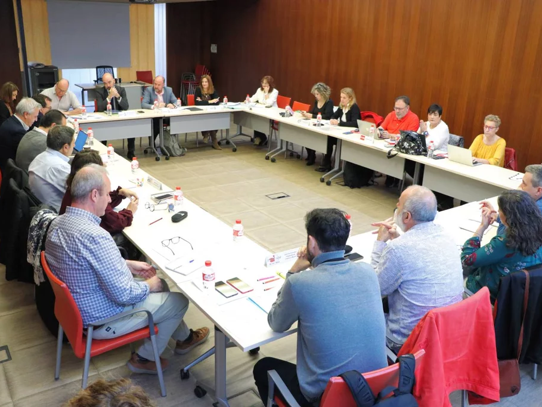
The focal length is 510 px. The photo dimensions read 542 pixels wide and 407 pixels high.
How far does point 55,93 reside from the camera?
768cm

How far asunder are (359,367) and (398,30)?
755cm

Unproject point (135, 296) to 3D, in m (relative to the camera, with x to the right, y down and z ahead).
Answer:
(-0.75, 0.52, 2.86)

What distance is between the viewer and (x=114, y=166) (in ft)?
17.2

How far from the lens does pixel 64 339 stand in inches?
135

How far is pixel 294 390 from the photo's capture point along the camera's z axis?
2.31m

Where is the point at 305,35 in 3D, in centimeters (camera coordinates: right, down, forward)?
(71, -343, 1041)

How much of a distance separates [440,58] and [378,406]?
7115mm

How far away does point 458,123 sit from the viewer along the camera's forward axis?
7882 mm

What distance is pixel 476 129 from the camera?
764cm

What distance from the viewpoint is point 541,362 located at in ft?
10.1

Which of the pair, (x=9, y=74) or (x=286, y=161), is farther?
(x=9, y=74)

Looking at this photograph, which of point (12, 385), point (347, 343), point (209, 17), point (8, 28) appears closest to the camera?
point (347, 343)

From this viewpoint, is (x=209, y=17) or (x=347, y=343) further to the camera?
(x=209, y=17)

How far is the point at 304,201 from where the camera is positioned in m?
6.57

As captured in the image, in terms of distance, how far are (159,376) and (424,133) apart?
4655mm

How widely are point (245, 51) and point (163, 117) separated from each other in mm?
4571

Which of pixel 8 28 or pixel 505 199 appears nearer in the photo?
pixel 505 199

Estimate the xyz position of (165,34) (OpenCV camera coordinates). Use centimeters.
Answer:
(-267, -427, 1302)

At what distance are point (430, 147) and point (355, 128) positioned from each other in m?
1.76

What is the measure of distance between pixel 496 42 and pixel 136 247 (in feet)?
19.5

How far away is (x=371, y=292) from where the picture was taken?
7.07 ft

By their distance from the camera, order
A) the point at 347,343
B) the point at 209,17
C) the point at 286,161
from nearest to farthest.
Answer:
the point at 347,343 → the point at 286,161 → the point at 209,17
